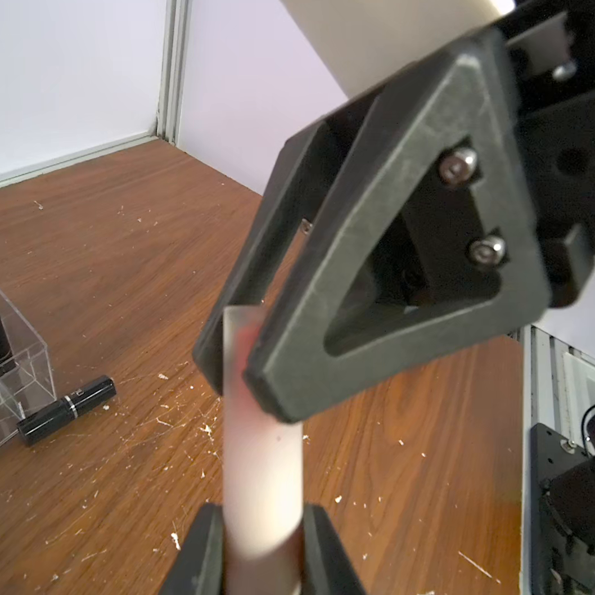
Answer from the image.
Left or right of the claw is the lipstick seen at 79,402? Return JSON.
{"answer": "left"}

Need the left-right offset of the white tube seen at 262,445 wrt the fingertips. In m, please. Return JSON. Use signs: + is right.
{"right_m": 0.001}

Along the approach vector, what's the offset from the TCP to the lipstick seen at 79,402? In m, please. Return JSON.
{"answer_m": 0.181}

